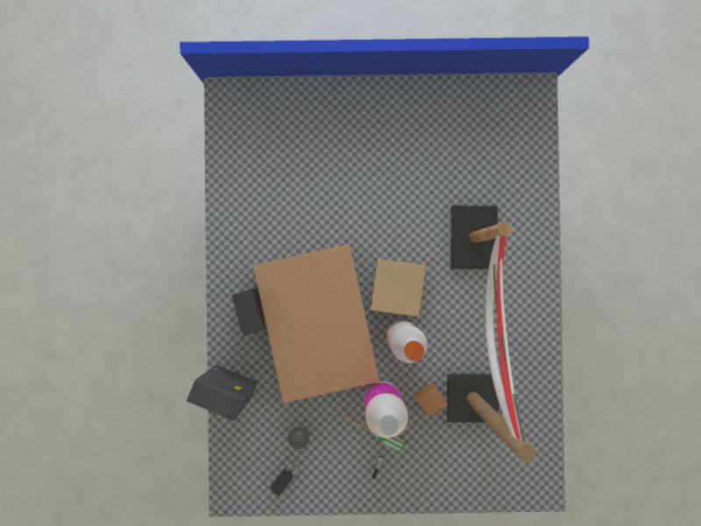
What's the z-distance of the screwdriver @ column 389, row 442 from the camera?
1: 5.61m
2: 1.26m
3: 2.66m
2
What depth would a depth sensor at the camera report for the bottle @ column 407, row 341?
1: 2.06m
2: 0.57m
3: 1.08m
3
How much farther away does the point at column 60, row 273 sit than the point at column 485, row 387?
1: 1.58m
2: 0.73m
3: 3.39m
2
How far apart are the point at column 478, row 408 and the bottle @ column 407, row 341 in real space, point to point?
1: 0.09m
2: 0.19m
2
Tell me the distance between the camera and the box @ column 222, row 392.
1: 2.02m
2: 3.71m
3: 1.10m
3
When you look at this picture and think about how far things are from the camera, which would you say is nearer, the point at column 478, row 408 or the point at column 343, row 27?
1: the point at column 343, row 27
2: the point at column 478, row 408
2
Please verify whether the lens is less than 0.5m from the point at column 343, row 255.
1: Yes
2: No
2
